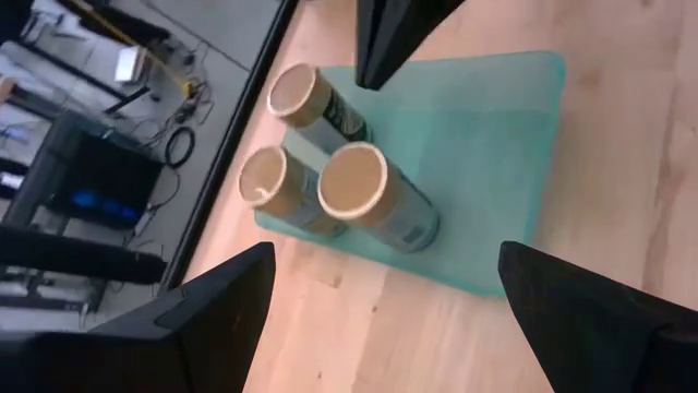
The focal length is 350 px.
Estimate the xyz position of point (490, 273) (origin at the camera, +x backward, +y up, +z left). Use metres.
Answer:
(-0.290, -0.060, -0.114)

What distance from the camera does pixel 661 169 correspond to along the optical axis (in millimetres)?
254

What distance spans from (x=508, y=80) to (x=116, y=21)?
3.086 meters

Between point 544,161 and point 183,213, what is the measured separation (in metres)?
2.045

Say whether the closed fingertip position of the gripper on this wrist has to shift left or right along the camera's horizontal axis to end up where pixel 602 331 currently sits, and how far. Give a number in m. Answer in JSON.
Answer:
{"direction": "right", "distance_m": 0.038}

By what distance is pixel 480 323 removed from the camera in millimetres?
281

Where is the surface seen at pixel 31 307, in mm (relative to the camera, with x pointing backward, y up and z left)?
(-2135, -654, 1956)

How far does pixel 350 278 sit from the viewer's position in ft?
1.166

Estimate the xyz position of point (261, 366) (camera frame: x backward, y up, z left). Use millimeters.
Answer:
(-375, -177, 97)

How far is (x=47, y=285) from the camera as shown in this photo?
229.4 centimetres

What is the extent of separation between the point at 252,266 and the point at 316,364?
29.2 centimetres

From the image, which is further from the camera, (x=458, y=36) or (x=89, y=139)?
(x=89, y=139)

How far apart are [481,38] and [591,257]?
245mm

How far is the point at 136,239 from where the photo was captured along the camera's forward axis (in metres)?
2.182

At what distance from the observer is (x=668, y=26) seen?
0.928 ft

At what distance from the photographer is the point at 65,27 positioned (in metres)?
2.777

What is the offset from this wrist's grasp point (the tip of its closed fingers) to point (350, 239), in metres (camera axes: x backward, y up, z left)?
(-0.260, -0.022, 0.011)

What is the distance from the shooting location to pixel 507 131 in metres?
0.323

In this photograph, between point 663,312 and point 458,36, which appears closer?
point 663,312

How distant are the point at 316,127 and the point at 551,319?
0.284 meters

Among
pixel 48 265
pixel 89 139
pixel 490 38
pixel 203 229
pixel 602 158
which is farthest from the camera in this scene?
pixel 89 139

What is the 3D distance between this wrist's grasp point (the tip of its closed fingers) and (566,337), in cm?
5.1

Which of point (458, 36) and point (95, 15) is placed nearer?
point (458, 36)

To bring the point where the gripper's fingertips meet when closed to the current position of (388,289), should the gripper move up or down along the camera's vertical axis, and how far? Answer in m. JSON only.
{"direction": "down", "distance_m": 0.065}

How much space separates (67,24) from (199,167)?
6.341 feet

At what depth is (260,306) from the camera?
0.310 feet

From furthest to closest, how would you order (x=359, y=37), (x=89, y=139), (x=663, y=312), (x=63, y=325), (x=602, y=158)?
(x=63, y=325)
(x=89, y=139)
(x=602, y=158)
(x=359, y=37)
(x=663, y=312)
